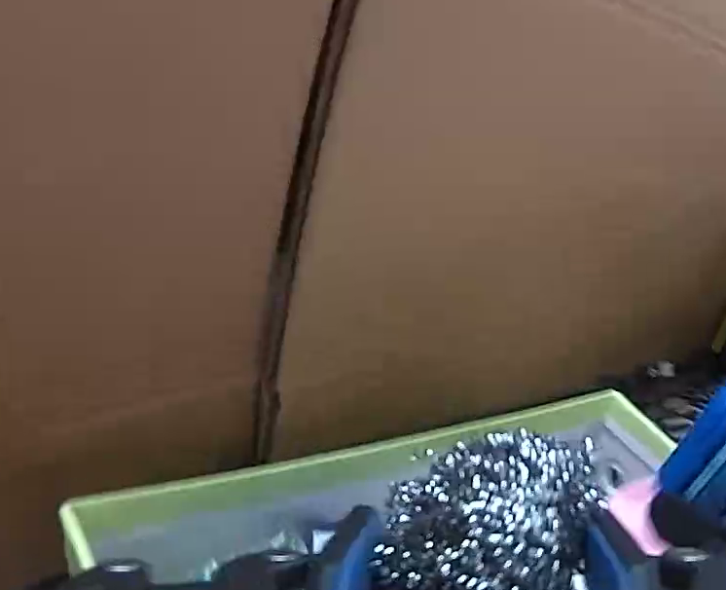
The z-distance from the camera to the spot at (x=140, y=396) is thirty centimetres.
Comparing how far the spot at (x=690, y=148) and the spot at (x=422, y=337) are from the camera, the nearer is the spot at (x=422, y=337).
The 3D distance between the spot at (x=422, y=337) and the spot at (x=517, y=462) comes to twenty-seven centimetres.
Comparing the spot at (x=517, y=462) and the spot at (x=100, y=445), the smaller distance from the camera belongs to the spot at (x=517, y=462).
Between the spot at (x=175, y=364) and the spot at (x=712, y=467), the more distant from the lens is the spot at (x=175, y=364).
